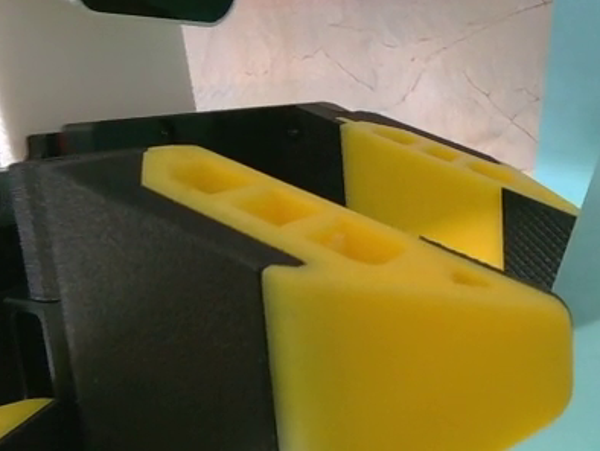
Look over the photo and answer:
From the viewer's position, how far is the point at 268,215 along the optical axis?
8.2cm

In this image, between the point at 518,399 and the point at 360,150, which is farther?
the point at 360,150

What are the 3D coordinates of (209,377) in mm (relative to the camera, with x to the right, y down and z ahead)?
(-10, 17, 71)

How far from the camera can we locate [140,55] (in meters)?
0.136

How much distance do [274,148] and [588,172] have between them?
0.094 metres

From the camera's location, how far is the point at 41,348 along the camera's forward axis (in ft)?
0.321

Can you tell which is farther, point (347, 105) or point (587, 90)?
point (347, 105)

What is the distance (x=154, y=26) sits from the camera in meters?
0.137

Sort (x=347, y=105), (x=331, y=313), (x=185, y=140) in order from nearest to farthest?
(x=331, y=313) → (x=185, y=140) → (x=347, y=105)

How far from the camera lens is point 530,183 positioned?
0.123m

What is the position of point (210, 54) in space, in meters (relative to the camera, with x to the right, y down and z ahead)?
(-0.079, -0.154, 0.540)

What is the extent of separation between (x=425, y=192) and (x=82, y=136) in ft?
0.222

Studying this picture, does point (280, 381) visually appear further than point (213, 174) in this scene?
No

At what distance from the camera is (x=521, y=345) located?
0.071 meters

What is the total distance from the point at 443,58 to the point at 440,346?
0.180 metres

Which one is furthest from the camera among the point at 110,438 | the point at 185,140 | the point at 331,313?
the point at 185,140

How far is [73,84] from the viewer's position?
4.91 inches

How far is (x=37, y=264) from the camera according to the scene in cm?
9.0

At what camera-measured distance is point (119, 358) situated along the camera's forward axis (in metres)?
0.079

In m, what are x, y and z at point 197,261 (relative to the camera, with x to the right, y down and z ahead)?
(-0.011, 0.004, 0.068)

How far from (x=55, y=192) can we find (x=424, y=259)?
0.154 feet

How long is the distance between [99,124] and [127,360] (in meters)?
0.047

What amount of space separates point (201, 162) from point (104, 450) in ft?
0.137
